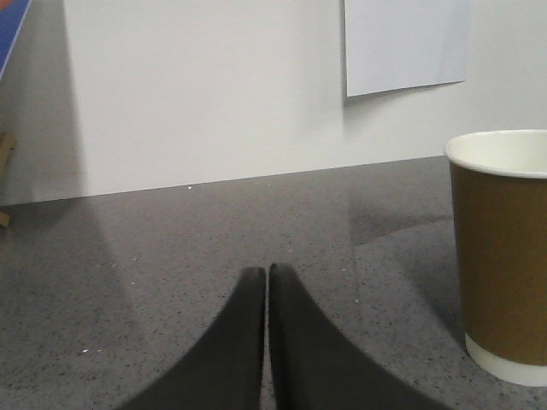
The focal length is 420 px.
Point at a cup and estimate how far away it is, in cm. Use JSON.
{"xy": [502, 255], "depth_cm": 21.7}
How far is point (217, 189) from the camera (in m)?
0.613
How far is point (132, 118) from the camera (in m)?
0.651
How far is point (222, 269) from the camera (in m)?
0.386
